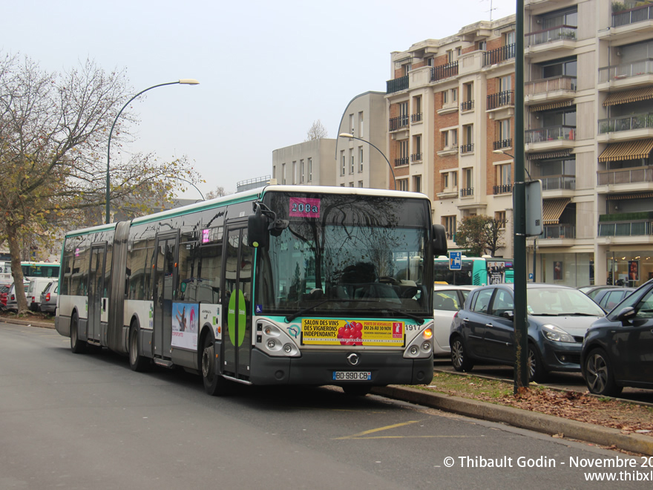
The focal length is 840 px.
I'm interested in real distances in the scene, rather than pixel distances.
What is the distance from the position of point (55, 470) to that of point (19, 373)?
9.01m

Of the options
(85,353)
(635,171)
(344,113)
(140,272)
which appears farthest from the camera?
(344,113)

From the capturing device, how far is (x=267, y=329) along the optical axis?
10.5 meters

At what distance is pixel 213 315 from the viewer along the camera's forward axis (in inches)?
478

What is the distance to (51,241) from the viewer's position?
40.4 m

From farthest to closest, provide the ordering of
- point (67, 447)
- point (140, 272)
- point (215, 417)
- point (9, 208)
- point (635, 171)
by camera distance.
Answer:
point (635, 171)
point (9, 208)
point (140, 272)
point (215, 417)
point (67, 447)

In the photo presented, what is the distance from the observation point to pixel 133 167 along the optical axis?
37.4m

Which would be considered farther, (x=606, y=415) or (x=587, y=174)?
(x=587, y=174)

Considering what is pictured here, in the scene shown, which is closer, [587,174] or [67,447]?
[67,447]

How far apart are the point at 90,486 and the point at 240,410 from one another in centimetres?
430

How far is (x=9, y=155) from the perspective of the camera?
1529 inches

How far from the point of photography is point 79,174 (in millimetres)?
38707

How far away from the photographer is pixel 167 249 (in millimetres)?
14943

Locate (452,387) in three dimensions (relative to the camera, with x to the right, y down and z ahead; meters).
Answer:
(1.82, 2.07, 12.19)

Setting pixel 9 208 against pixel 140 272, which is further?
pixel 9 208

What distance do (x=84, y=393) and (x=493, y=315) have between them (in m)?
6.95

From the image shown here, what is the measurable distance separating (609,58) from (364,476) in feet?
168

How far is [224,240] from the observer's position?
12.1 meters

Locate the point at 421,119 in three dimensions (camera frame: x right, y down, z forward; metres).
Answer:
(7.83, -10.27, 69.00)

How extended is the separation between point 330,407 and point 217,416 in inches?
64.8

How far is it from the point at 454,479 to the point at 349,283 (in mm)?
4248

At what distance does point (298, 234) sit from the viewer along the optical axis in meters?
10.8

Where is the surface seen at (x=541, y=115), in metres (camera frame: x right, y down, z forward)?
(14.84, -8.94, 58.17)
